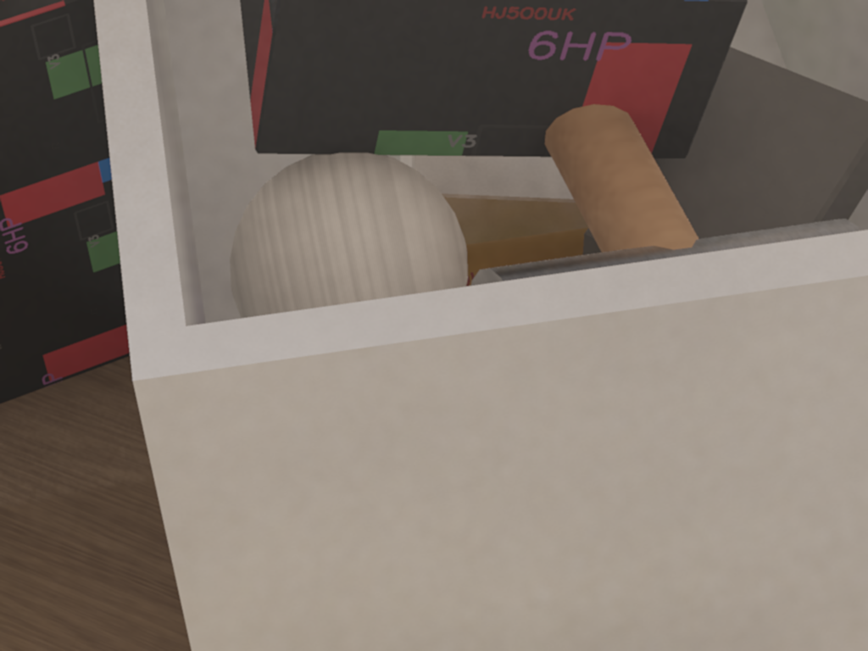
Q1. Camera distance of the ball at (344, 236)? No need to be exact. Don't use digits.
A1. fifty-seven centimetres

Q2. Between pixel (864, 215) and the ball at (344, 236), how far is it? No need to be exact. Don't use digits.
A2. twenty-five centimetres

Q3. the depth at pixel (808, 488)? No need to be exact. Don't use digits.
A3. fifty-six centimetres

